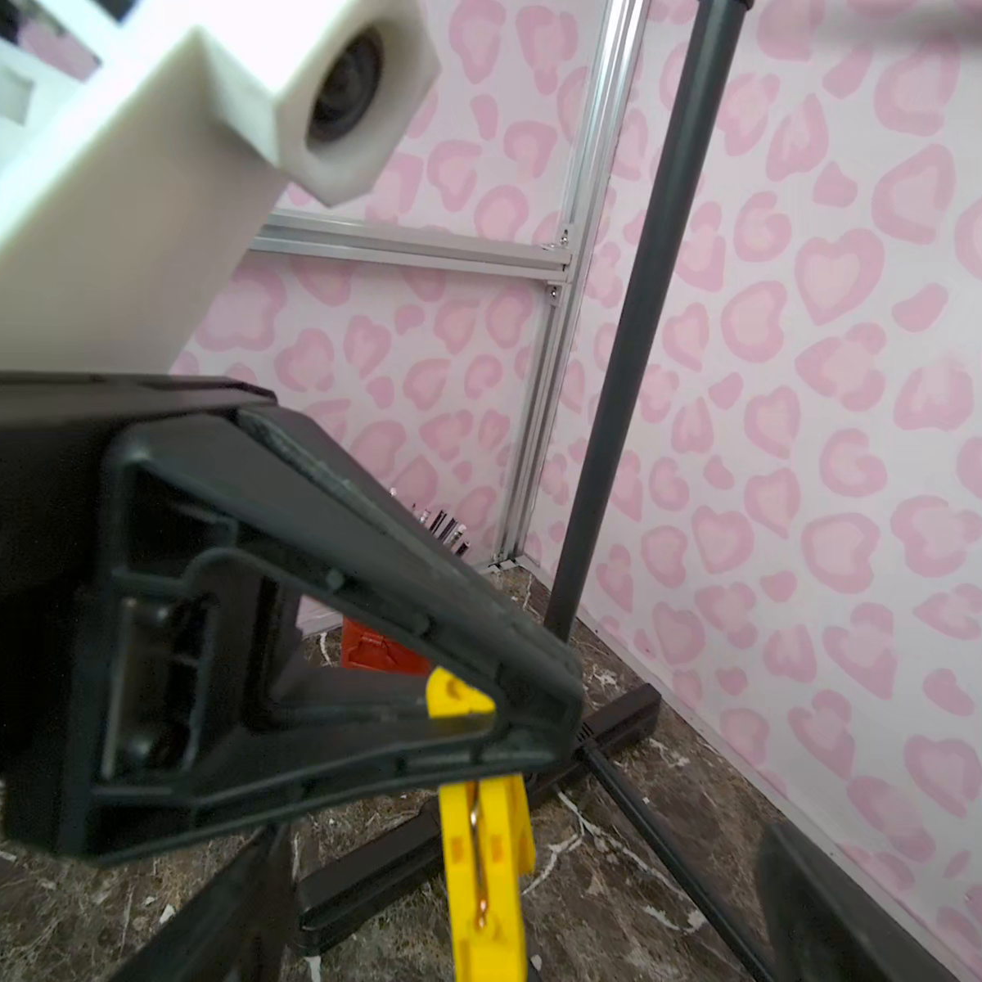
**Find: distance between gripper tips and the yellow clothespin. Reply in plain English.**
I estimate 1 centimetre.

